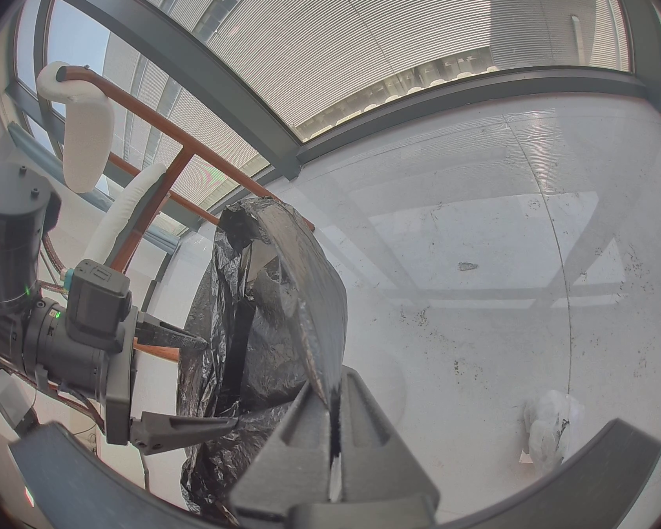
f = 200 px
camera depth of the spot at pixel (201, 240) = 148.1 centimetres
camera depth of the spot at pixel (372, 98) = 60.6 centimetres
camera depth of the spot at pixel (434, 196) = 40.1 centimetres
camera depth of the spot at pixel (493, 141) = 35.4 centimetres
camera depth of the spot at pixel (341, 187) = 61.8 centimetres
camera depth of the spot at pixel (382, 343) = 34.0 centimetres
